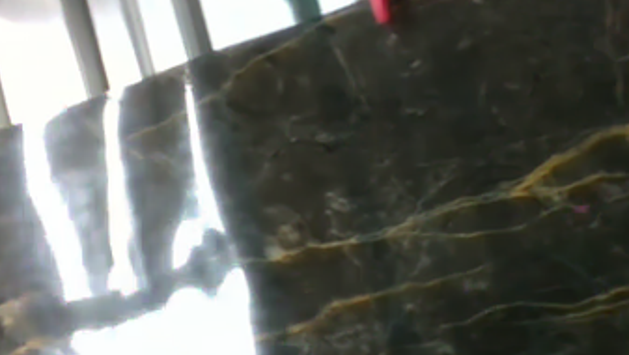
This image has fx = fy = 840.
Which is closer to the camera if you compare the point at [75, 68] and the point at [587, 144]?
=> Should be the point at [587, 144].
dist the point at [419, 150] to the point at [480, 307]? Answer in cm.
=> About 5.3 cm.
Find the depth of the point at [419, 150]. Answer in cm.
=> Maybe 26.7 cm.
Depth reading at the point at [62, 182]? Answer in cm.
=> It's 29.7 cm away.
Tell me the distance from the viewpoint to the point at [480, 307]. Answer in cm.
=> That's 26.1 cm.
